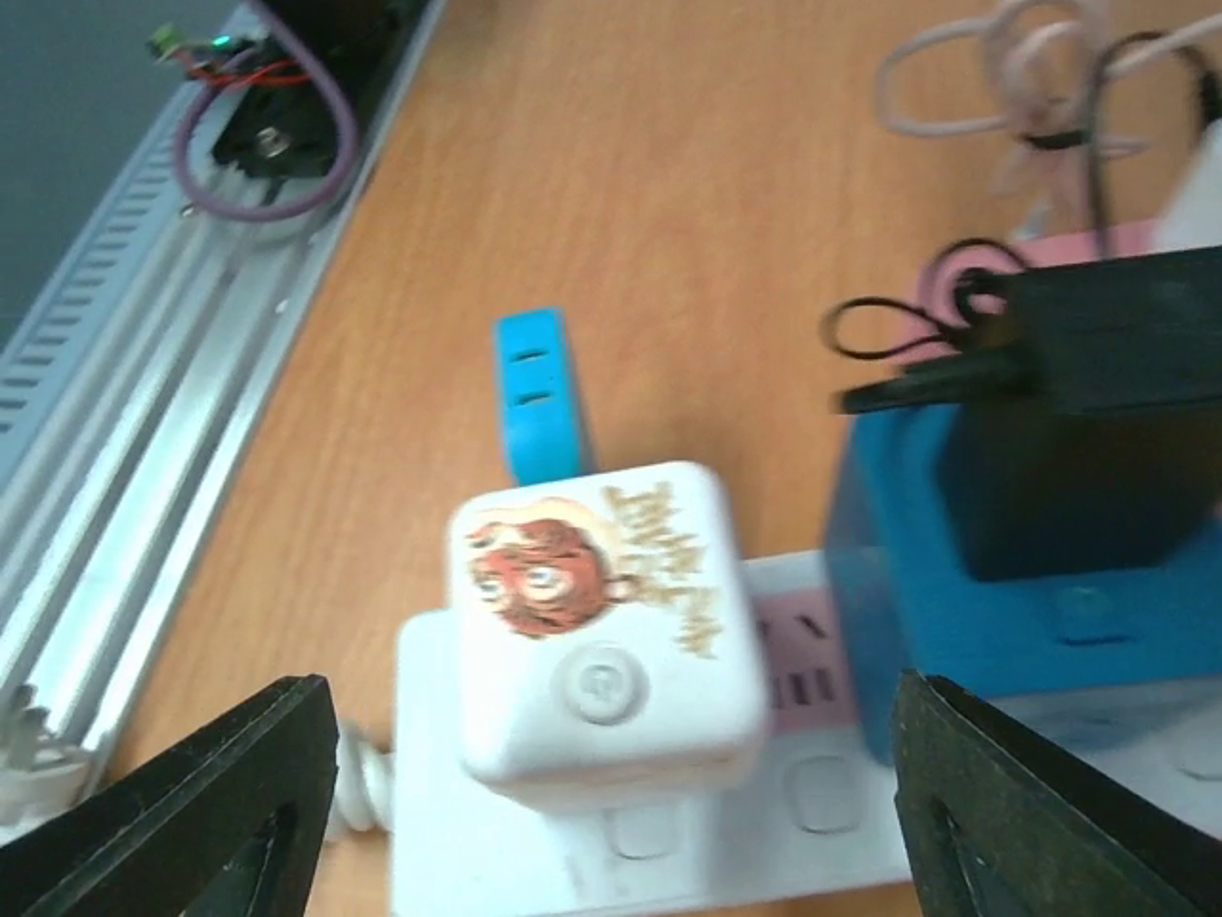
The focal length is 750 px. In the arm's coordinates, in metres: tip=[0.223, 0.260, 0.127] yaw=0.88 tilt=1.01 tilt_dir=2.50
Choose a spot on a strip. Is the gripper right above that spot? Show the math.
Strip: at (573, 860)
Spot straight below the gripper: (628, 765)
Gap right in the picture ≈ -0.017 m
Gap up in the picture ≈ -0.010 m
Picture right, in the arm's axes = (cos(yaw), sin(yaw)) = (cos(0.88), sin(0.88)) = (0.637, 0.771)
Picture up, in the arm's axes = (-sin(yaw), cos(yaw)) = (-0.771, 0.637)
Move = gap right · picture right + gap up · picture up = -0.017 · (0.637, 0.771) + (-0.010) · (-0.771, 0.637) = (-0.003, -0.019) m
Goal = tip + move = (0.223, 0.260) + (-0.003, -0.019) = (0.220, 0.241) m
Distance to move = √((-0.003)² + (-0.019)²) = 0.019 m
Lined up (within 0.02 m)? 0.019 < 0.02, so yes
